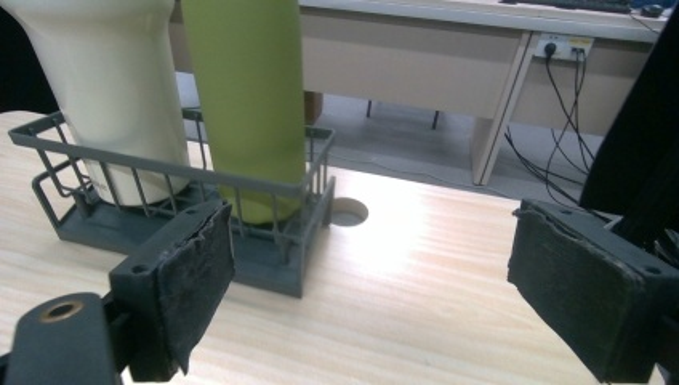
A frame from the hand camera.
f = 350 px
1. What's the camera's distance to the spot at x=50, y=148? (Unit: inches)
9.8 in
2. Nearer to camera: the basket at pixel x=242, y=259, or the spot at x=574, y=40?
the basket at pixel x=242, y=259
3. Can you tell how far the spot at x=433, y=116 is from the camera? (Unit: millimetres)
2302 mm
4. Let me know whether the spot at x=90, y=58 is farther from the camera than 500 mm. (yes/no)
no
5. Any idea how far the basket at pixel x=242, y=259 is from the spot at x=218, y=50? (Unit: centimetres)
16.0 cm
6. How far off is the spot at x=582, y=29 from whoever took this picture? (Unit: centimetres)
117.2 cm
